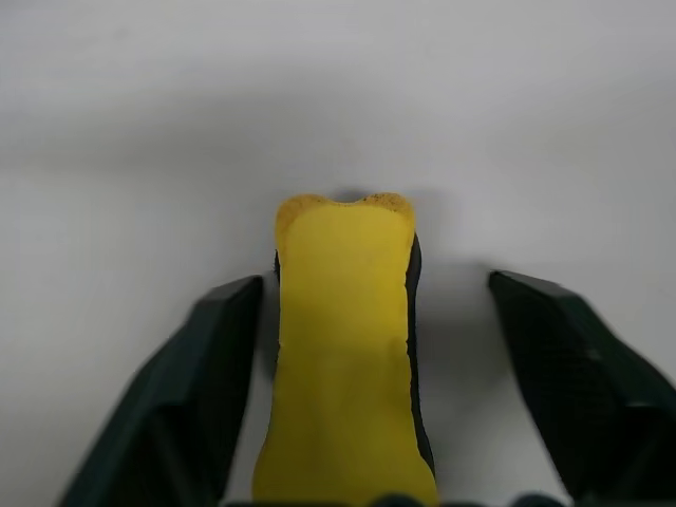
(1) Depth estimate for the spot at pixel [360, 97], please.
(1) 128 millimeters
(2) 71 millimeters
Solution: 1
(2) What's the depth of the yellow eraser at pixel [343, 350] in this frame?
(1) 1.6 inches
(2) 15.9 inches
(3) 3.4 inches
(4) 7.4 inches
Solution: 3
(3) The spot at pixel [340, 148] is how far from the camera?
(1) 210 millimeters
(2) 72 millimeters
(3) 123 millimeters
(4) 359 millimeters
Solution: 3
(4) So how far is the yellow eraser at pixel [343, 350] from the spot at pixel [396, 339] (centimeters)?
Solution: 1.2 centimeters
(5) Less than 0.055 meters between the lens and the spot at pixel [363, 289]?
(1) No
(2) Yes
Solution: 1
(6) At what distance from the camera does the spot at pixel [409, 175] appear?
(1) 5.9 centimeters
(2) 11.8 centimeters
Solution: 2
